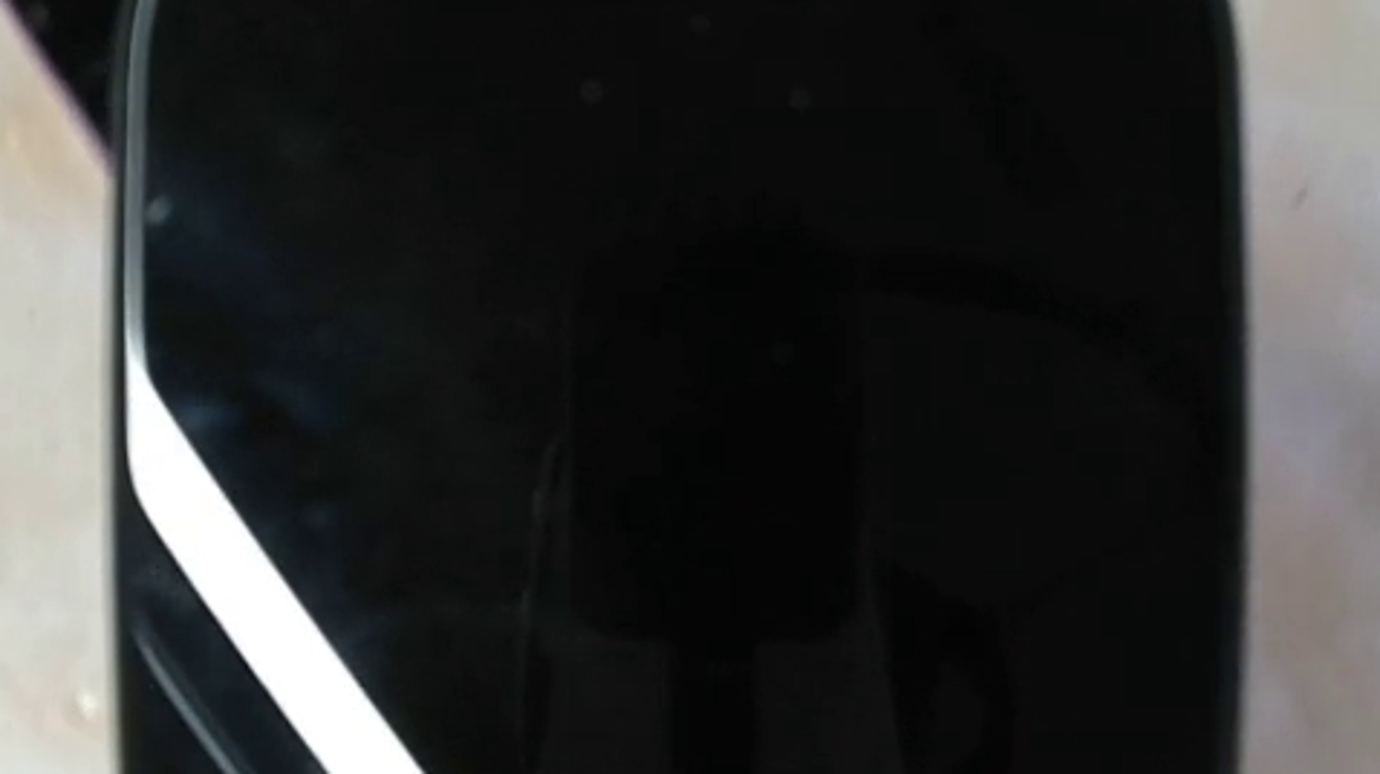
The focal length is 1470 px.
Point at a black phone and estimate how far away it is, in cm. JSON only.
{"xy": [682, 267], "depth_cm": 8.9}
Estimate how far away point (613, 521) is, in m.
0.088
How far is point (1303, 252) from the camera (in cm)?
18.4
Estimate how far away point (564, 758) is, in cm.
8.7
